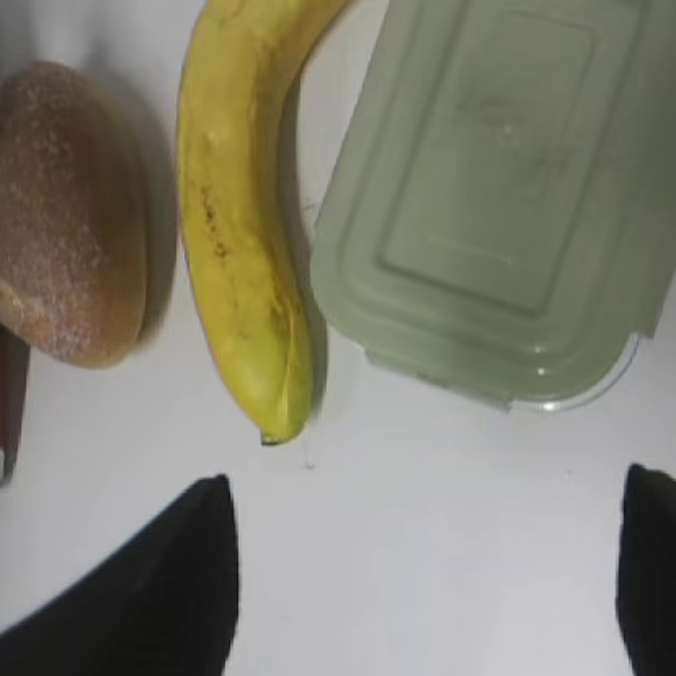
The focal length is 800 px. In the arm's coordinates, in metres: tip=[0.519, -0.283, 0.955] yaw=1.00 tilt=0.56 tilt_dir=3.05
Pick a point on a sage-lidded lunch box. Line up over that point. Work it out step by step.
Sage-lidded lunch box: at (536, 188)
Going straight down, the gripper lands at: (546, 461)
Gap right in the picture ≈ 0.005 m
Gap up in the picture ≈ 0.081 m
Picture right, in the arm's axes = (cos(yaw), sin(yaw)) = (cos(1.00), sin(1.00)) = (0.540, 0.841)
Picture up, in the arm's axes = (-sin(yaw), cos(yaw)) = (-0.841, 0.540)
Move = gap right * picture right + gap up * picture up = 0.005 * (0.540, 0.841) + 0.081 * (-0.841, 0.540) = (-0.065, 0.048) m
New position = tip + move = (0.519, -0.283) + (-0.065, 0.048) = (0.454, -0.235) m
Distance to move = sqrt((-0.065)^2 + 0.048^2) = 0.081 m
Already lined up (within 0.02 m)? 0.081 >= 0.02, so no
